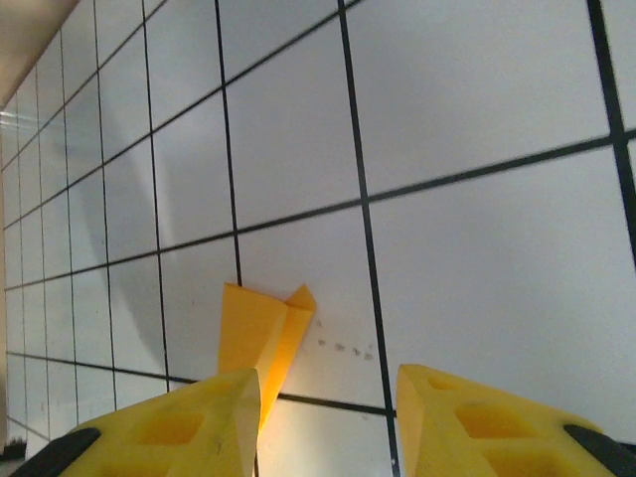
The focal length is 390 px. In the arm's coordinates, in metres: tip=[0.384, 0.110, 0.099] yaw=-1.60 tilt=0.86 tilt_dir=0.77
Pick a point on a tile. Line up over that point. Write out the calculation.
Tile: at (440, 116)
Going straight down, the gripper lands at: (462, 339)
Error right in the image ≈ -0.003 m
Error up in the image ≈ 0.093 m
Image right, in the arm's axes = (cos(yaw), sin(yaw)) = (cos(-1.60), sin(-1.60)) = (-0.029, -1.000)
Image up, in the arm's axes = (-sin(yaw), cos(yaw)) = (1.000, -0.029)
Move = error right × image right + error up × image up = -0.003 × (-0.029, -1.000) + 0.093 × (1.000, -0.029) = (0.093, 0.000) m
New position = tip + move = (0.384, 0.110) + (0.093, 0.000) = (0.477, 0.110) m
Length of the move = √(0.093² + 0.000²) = 0.093 m
Already lined up (within 0.02 m)? 0.093 ≥ 0.02, so no
